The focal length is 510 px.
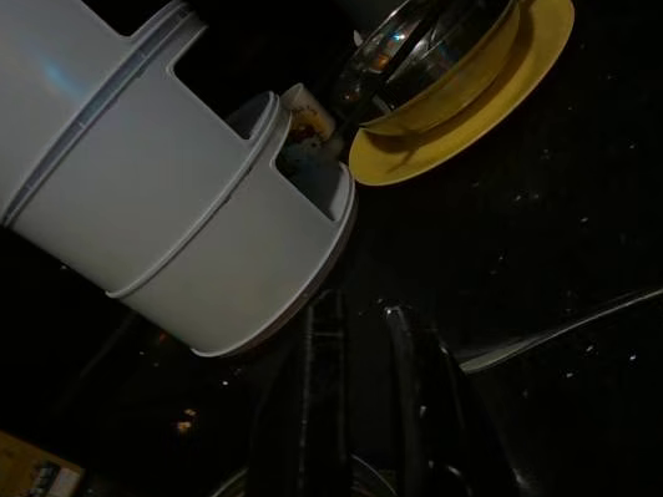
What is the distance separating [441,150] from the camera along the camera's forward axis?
41.3cm

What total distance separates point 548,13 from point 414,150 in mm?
149

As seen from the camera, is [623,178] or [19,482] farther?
[19,482]

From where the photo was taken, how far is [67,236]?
38.1 cm

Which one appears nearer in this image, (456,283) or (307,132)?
(456,283)

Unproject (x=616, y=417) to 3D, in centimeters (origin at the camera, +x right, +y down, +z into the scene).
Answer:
(11.0, 6.5, 19.7)

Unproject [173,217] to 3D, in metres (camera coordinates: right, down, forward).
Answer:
(-0.118, -0.024, 0.376)

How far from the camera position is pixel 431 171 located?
412 mm

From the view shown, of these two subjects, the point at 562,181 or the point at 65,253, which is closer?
the point at 562,181

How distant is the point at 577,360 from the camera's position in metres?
0.223

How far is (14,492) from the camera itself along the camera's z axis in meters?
0.480

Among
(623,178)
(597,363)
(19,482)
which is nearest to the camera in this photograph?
(597,363)

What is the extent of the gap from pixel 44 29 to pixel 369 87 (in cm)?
22.9

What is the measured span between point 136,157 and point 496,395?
0.278 m

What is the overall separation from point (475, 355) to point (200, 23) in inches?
13.32

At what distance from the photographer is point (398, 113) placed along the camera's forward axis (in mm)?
409

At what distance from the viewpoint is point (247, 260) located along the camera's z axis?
404mm

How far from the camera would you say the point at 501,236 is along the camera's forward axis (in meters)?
0.309

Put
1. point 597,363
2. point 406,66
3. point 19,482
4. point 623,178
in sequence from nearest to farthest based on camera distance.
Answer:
point 597,363
point 623,178
point 406,66
point 19,482

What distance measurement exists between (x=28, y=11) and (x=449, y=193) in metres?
0.304

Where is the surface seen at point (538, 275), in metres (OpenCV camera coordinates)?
(0.108, 0.014, 0.268)

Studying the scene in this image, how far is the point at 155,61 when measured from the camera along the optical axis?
1.173 feet

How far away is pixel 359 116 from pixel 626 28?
7.82 inches
